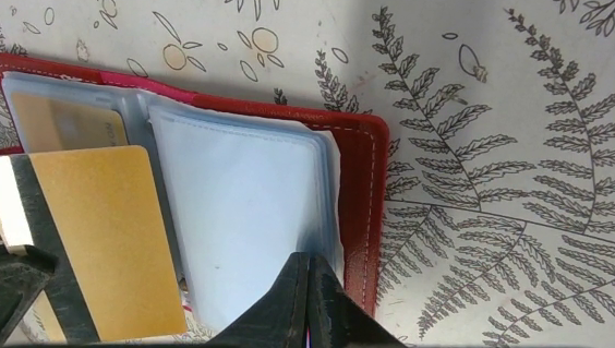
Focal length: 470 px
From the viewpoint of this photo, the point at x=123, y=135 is 0.16 meters away.
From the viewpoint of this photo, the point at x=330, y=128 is 0.13 meters away.
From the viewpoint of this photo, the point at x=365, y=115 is 0.13 meters away.
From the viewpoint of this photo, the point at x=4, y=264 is 0.16 meters away.
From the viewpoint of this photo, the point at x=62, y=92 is 0.16 meters away.
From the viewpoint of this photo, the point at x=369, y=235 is 0.14 meters away.
